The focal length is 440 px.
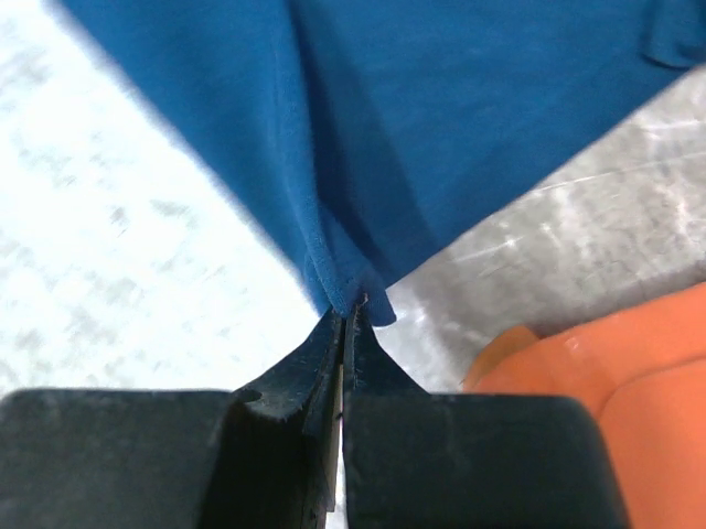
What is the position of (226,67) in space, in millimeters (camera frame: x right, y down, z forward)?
(-50, -72, 159)

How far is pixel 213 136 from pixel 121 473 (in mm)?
162

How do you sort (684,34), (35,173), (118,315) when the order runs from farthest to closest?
(118,315) > (35,173) > (684,34)

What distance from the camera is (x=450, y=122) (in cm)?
16.6

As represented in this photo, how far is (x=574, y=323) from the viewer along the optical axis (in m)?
0.211

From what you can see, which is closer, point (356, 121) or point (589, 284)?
point (356, 121)

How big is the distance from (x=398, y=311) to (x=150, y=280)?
12.2 centimetres

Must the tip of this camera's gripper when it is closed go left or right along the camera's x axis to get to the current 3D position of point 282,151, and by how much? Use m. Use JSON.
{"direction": "left", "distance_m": 0.026}

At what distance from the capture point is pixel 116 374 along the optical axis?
0.791 feet

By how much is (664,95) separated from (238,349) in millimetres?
219

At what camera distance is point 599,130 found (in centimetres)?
16.6

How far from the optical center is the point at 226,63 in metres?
0.158

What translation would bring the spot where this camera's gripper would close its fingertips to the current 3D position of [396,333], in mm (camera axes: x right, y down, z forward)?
(23, 17, 69)

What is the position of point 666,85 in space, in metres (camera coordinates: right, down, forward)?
(0.112, -0.065, 0.157)

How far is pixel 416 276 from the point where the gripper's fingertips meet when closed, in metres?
0.062

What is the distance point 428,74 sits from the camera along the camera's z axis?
159mm

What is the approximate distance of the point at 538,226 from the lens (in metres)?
0.188

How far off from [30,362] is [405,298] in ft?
0.697

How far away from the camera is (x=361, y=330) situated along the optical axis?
119 millimetres

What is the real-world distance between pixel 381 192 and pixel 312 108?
0.042 meters

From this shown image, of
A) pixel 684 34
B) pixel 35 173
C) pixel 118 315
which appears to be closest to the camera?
pixel 684 34

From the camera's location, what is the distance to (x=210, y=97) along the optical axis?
16.4 cm

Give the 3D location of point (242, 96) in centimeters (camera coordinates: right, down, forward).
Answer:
(-4.5, -6.3, 16.4)

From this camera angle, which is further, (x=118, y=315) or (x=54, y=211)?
(x=118, y=315)

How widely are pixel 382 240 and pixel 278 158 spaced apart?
0.180 feet

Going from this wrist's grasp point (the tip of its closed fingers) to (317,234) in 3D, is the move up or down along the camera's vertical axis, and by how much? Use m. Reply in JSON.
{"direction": "up", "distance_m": 0.030}
